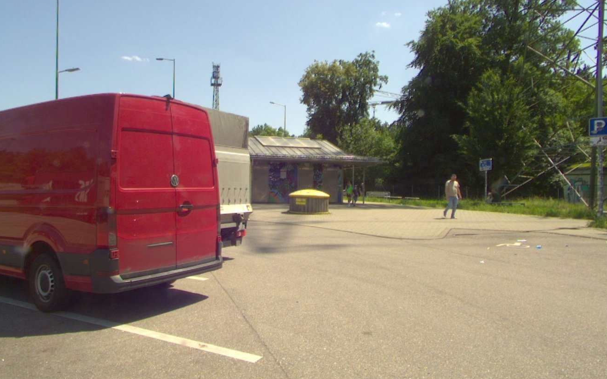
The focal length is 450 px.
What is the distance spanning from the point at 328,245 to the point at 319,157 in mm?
17451

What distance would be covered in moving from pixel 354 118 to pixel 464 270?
2185 inches

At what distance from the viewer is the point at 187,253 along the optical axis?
5.51 meters

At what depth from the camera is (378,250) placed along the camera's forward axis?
35.6 ft

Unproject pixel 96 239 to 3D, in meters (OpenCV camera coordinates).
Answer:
(-2.23, 0.52, 4.68)

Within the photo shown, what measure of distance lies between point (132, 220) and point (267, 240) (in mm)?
7833

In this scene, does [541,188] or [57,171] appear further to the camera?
[541,188]

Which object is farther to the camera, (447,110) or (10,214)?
(447,110)

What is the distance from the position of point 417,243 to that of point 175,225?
8383 millimetres

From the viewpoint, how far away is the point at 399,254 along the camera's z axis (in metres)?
10.4

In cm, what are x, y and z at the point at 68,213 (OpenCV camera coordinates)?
(-268, 27, 491)

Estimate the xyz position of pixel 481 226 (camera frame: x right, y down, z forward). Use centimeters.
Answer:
(627, 127, 1701)

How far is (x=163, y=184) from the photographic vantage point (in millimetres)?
5202

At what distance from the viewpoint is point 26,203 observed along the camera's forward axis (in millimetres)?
5343

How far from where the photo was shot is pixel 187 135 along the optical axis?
5639 millimetres

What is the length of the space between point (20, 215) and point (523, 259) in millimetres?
9193

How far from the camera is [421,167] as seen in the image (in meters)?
55.2

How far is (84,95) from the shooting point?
16.4 ft

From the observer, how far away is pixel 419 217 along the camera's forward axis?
2058 centimetres

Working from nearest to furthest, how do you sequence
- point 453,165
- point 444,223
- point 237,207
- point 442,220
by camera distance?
point 237,207, point 444,223, point 442,220, point 453,165

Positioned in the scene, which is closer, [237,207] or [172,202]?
[172,202]

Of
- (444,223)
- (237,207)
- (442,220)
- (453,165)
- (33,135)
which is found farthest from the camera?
(453,165)

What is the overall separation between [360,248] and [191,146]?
251 inches
